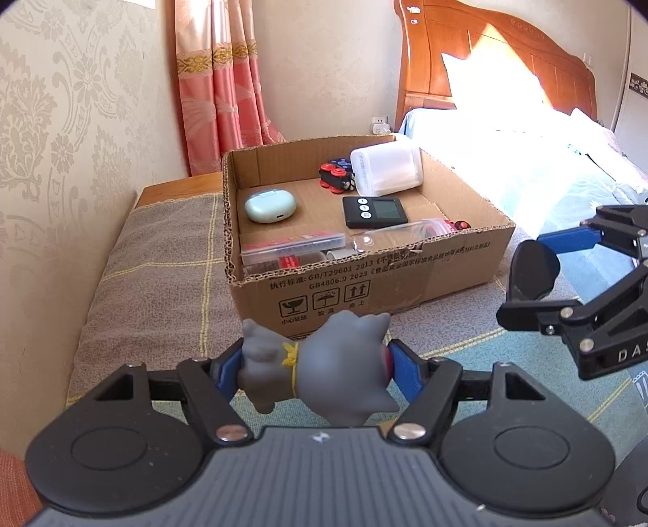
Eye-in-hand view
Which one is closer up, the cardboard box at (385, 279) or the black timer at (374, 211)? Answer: the cardboard box
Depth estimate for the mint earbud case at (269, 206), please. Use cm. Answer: ~32.5 centimeters
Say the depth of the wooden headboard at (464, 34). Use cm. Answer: ~101.5 centimeters
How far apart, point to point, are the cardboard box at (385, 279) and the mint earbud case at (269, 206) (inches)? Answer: ~6.5 inches
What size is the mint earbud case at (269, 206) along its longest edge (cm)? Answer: ~5.9 centimeters
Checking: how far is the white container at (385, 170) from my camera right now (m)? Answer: ~0.350 meters
